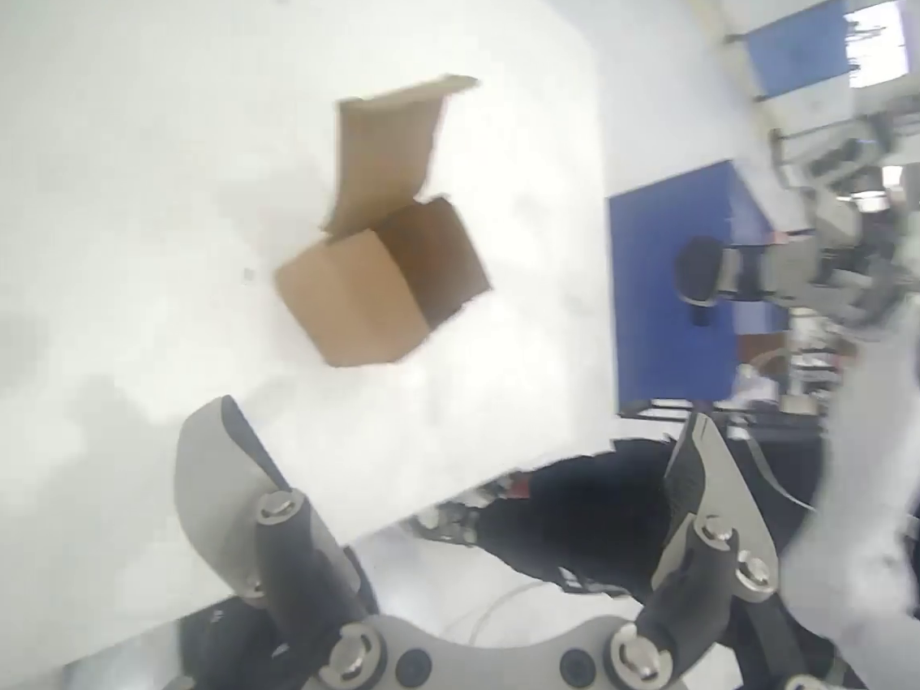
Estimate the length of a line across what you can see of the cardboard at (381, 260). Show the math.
Physical size ~ 13.2 cm
Opposite edges: (370, 98), (388, 361)
Size in the image = sqrt((388 - 370)**2 + (361 - 98)**2) = 264 px
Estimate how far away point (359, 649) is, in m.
0.058
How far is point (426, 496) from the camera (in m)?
0.372
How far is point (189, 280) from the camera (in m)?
0.231
